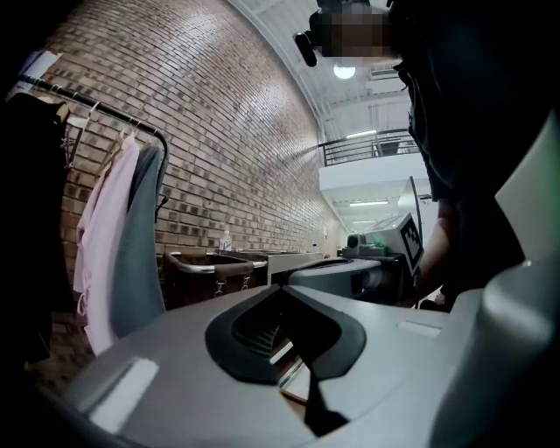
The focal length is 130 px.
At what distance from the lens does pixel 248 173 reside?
1.082m

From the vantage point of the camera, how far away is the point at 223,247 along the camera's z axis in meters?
0.766

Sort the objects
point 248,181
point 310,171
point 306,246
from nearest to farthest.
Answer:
1. point 248,181
2. point 306,246
3. point 310,171

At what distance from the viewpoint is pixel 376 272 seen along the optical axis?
12.6 cm

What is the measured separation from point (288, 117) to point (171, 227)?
2290mm

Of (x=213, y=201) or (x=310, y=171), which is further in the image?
(x=310, y=171)

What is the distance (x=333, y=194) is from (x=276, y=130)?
7.368ft

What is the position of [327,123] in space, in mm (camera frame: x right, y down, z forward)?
(1643, -3405, 3754)

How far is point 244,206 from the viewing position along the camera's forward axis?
1045 mm

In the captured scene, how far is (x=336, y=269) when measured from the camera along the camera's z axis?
122mm

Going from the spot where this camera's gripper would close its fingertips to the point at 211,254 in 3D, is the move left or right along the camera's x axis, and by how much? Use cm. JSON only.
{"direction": "left", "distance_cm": 41.9}

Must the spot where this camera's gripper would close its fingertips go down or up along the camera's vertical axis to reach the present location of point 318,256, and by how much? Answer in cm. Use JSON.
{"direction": "down", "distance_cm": 21.3}

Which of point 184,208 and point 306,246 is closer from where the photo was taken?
point 184,208

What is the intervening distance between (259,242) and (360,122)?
5076mm

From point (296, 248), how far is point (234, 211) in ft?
3.721

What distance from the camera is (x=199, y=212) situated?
0.721m

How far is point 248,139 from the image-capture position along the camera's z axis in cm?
108.1

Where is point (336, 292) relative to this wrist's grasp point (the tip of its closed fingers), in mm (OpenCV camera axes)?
(47, 14, 4)

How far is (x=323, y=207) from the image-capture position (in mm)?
3232

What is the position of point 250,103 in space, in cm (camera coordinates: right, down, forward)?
(-30.6, -126.4, 109.8)

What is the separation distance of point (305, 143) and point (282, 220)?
6.158ft

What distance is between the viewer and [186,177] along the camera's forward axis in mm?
652

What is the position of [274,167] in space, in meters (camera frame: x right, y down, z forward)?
(-0.061, -0.633, 1.437)

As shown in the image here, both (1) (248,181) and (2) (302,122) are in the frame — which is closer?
(1) (248,181)

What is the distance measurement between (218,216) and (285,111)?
6.801ft

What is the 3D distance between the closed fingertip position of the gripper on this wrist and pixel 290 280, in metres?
0.007

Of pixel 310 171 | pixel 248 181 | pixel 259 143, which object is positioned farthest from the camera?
pixel 310 171
